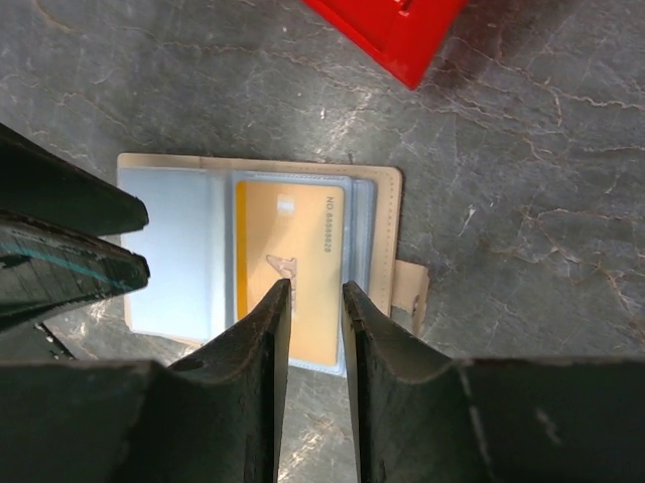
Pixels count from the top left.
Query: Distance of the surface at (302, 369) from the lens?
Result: 0.207 metres.
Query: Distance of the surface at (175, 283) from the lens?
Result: 0.219 metres.
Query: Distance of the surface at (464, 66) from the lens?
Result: 0.154 metres.
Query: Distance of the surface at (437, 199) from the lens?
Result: 0.168 metres.
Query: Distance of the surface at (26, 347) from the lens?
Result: 0.284 metres.
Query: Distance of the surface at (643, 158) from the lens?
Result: 0.140 metres.
